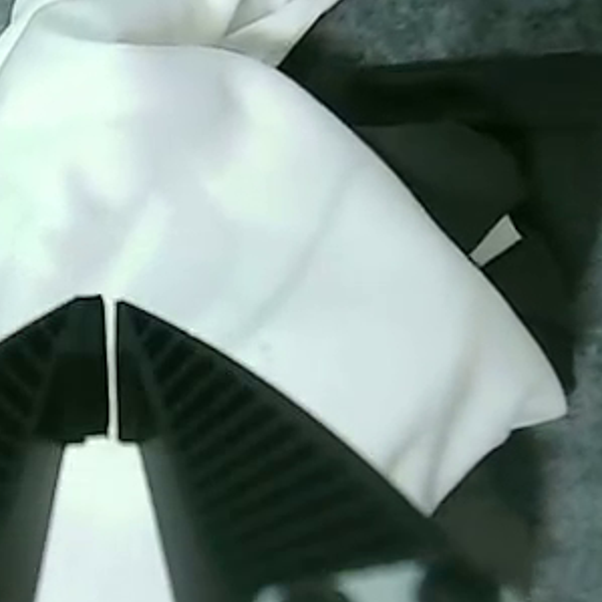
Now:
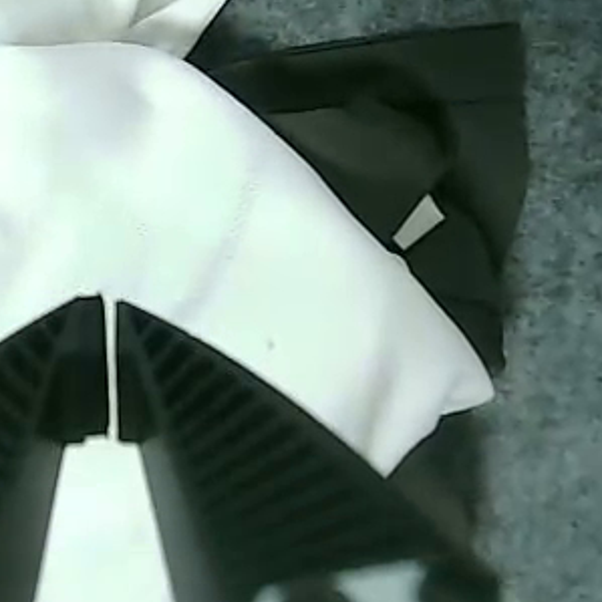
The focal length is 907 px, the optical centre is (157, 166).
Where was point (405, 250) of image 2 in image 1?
[484, 266]
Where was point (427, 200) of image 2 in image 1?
[506, 220]
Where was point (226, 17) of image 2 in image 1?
[317, 33]
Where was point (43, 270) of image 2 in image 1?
[131, 261]
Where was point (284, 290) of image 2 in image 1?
[369, 294]
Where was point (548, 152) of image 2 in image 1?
out of view
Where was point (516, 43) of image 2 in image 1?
out of view
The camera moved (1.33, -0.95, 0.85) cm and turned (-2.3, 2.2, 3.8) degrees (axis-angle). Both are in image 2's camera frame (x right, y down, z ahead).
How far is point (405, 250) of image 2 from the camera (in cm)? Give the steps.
In image 1: (484, 266)
Lens distortion: small
With the camera's turn undone = (484, 266) rotated by (2.3, -2.2, -3.8) degrees = (449, 208)
Disparity in x = 449 - 405 = 44 px
Pixels from centre = 449 - 157 = 292 px
Depth = (focal length × move right - pixels from centre × move ahead) / disparity = (907 × 1.33 - 292 × 0.85) / 44 = (1206.31 - 248.2) / 44 = 958.11 / 44 = 21.8 cm
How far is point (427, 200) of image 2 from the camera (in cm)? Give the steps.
In image 1: (506, 220)
Lens distortion: small
With the camera's turn undone = (506, 220) rotated by (2.3, -2.2, -3.8) degrees = (468, 161)
Disparity in x = 468 - 427 = 41 px
Pixels from centre = 468 - 157 = 311 px
Depth = (focal length × move right - pixels from centre × move ahead) / disparity = (907 × 1.33 - 311 × 0.85) / 41 = (1206.31 - 264.35) / 41 = 941.96 / 41 = 23.0 cm
